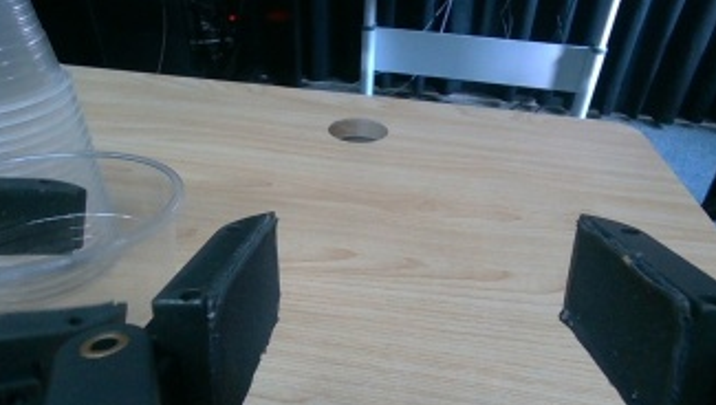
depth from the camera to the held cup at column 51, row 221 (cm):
15.6
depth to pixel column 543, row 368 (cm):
19.9
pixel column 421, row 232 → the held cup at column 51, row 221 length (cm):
18.6
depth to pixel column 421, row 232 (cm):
28.2
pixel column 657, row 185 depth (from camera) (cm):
33.7
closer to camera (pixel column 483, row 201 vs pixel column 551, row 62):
pixel column 483, row 201
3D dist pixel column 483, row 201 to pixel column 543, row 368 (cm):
13.5
